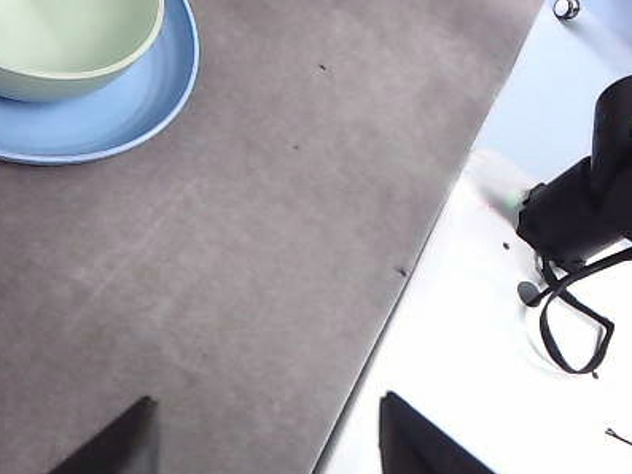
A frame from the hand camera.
From where this photo was taken, how far away is pixel column 131, row 379?
a. 0.762 metres b. 0.163 metres c. 0.353 metres d. 0.076 metres
c. 0.353 metres
Let me know the depth of pixel column 417, row 272.
a. 0.478 metres b. 0.827 metres
a. 0.478 metres
I need the depth offset of pixel column 381, row 314 relative to pixel column 164, row 404, please.
a. 0.155 metres b. 0.260 metres c. 0.437 metres d. 0.092 metres
d. 0.092 metres
Pixel column 115, row 455 — depth?
a. 0.044 metres b. 0.097 metres c. 0.213 metres
b. 0.097 metres
Find out if pixel column 343, row 384 is farther than 1 metre from the camera
a. Yes b. No
b. No
